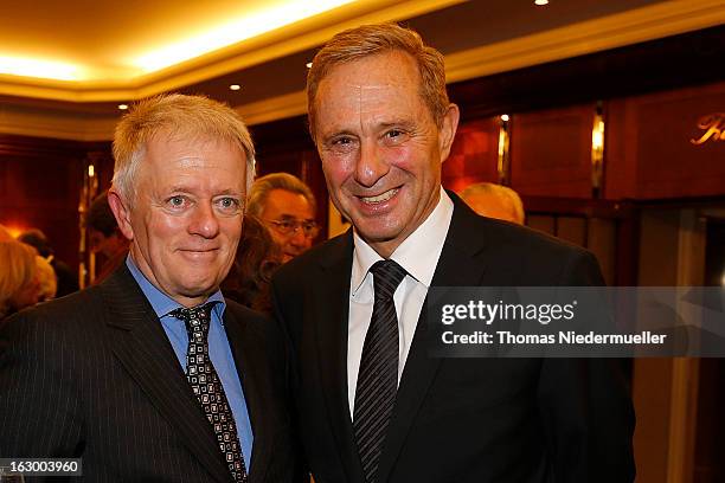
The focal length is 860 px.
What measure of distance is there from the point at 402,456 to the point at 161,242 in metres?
0.57

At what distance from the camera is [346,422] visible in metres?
1.60

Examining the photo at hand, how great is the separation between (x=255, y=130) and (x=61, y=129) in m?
2.86

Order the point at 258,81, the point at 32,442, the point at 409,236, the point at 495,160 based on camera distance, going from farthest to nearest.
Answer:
the point at 258,81 → the point at 495,160 → the point at 409,236 → the point at 32,442

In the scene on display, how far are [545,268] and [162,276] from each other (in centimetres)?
71

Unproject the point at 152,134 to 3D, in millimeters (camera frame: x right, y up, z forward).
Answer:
(-376, 192, 1543)

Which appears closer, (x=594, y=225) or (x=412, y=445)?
(x=412, y=445)

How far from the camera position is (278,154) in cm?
854

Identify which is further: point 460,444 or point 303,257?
point 303,257

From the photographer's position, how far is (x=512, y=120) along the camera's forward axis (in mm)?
5863

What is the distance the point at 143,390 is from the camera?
145cm

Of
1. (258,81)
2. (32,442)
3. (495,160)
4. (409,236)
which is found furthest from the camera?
(258,81)

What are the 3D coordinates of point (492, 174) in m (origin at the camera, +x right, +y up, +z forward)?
(0.90, 0.46, 5.96)

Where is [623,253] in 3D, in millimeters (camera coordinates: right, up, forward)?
(1456, -69, 4812)

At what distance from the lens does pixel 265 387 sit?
1685mm

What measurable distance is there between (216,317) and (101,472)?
1.37 feet

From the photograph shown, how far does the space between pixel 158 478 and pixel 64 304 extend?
35 cm

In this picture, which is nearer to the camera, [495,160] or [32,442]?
[32,442]

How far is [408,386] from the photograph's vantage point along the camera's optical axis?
5.12 ft

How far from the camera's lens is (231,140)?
1.59 m

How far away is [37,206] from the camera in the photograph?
10.1 meters

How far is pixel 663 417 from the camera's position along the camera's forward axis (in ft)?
15.7

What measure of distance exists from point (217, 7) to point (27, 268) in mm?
3679
